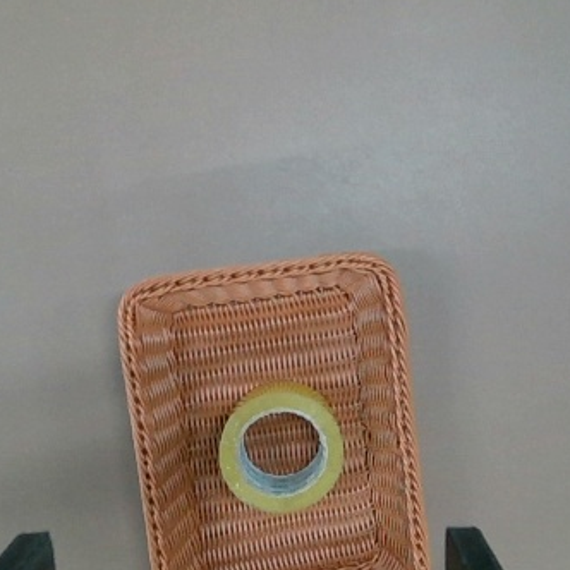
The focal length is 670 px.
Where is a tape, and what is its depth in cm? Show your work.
Pixel: (273, 493)
Opposite edges: (281, 383), (281, 512)
Size in the image = 512 - 383 = 129 px
True size ~ 11.7 cm
Distance from the camera = focal length * true size / size in the image = 670 * 11.7 / 129 = 60.8 cm
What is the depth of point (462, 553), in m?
0.134
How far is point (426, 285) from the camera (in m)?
0.632
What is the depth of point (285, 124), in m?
0.619
